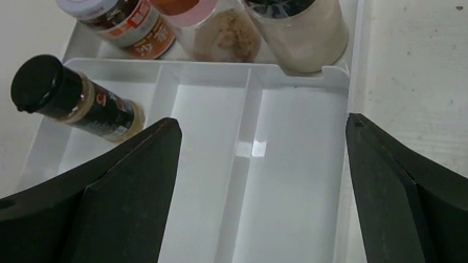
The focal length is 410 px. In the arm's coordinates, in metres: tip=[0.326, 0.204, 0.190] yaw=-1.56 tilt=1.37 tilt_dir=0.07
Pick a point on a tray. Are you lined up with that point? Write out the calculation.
Tray: at (254, 241)
Going straight down, the gripper lands at: (335, 200)
Error right in the image: about -0.063 m
Error up in the image: about -0.021 m
Image right, in the arm's axes = (cos(yaw), sin(yaw)) = (cos(-1.56), sin(-1.56)) = (0.011, -1.000)
Image up, in the arm's axes = (-sin(yaw), cos(yaw)) = (1.000, 0.011)
Move = error right * image right + error up * image up = -0.063 * (0.011, -1.000) + (-0.021) * (1.000, 0.011) = (-0.022, 0.063) m
Goal = tip + move = (0.326, 0.204) + (-0.022, 0.063) = (0.304, 0.267) m
Distance to move = sqrt((-0.022)^2 + 0.063^2) = 0.067 m
Lined up (within 0.02 m)? 0.067 >= 0.02, so no
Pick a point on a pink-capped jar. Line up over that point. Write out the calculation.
Pink-capped jar: at (215, 30)
Going straight down, the gripper lands at: (335, 200)
Error right in the image: about -0.073 m
Error up in the image: about 0.121 m
Image right, in the arm's axes = (cos(yaw), sin(yaw)) = (cos(-1.56), sin(-1.56)) = (0.011, -1.000)
Image up, in the arm's axes = (-sin(yaw), cos(yaw)) = (1.000, 0.011)
Move = error right * image right + error up * image up = -0.073 * (0.011, -1.000) + 0.121 * (1.000, 0.011) = (0.120, 0.074) m
Goal = tip + move = (0.326, 0.204) + (0.120, 0.074) = (0.446, 0.278) m
Distance to move = sqrt(0.120^2 + 0.074^2) = 0.141 m
Already lined up (within 0.02 m)? 0.141 >= 0.02, so no
